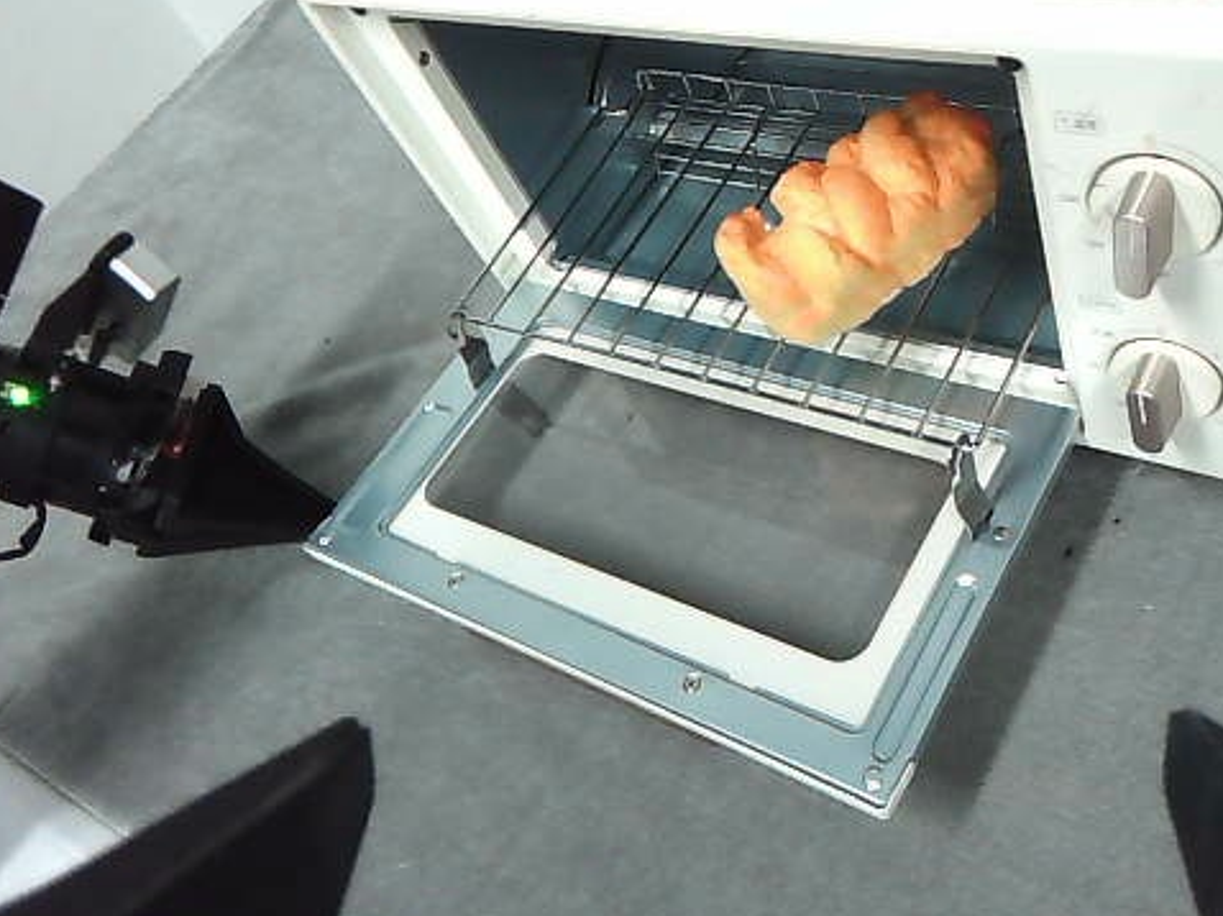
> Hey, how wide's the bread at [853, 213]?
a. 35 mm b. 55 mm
b. 55 mm
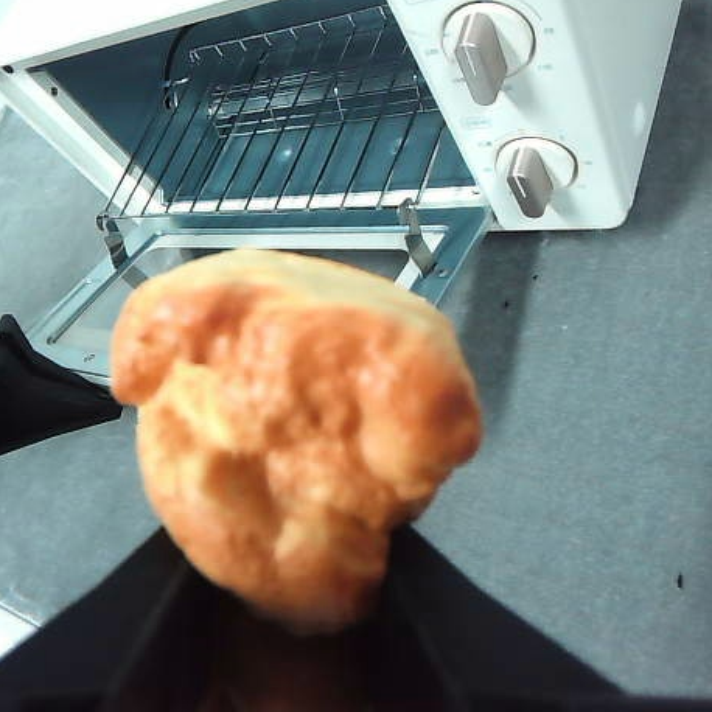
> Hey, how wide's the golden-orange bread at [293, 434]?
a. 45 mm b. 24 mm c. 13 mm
a. 45 mm
